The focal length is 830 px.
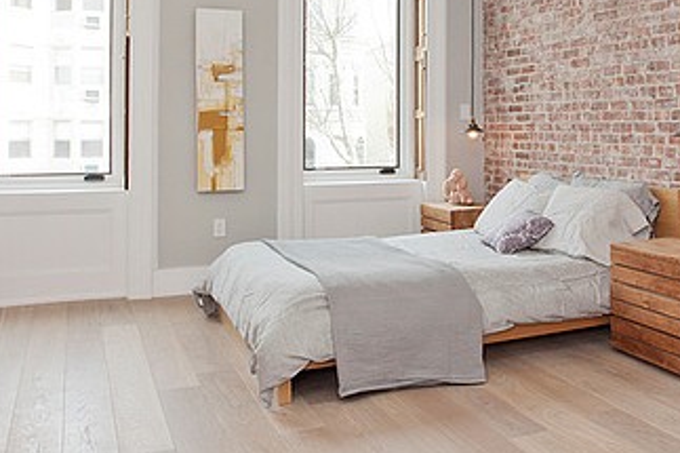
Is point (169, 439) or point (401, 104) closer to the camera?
point (169, 439)

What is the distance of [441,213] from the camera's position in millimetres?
6076

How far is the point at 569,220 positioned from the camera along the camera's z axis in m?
4.54

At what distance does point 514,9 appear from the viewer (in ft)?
19.9

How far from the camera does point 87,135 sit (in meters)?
6.04

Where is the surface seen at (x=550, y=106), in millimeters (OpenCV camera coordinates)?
(1476, -839, 5664)

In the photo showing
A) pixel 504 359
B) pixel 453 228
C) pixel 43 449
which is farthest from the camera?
pixel 453 228

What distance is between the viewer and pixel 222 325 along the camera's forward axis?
5.25 m

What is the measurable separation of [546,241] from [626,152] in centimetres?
79

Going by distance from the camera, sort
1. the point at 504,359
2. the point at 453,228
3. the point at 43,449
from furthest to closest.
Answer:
the point at 453,228
the point at 504,359
the point at 43,449

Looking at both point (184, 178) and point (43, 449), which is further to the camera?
point (184, 178)

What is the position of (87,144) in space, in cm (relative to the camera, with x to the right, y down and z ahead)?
(-166, -58, 605)

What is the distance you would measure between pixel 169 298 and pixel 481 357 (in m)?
2.74

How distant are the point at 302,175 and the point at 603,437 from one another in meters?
3.49

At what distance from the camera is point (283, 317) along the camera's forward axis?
12.4 ft

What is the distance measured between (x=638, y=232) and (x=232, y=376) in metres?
2.23

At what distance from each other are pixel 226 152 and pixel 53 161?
1.10 m

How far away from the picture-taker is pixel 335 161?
6.52 m

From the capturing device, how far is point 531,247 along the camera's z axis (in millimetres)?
4673

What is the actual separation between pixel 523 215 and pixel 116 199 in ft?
9.13

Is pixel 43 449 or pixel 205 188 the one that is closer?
pixel 43 449

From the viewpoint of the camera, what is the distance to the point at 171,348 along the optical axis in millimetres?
4771

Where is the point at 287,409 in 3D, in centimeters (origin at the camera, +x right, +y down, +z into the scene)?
(-20, 76, 375)
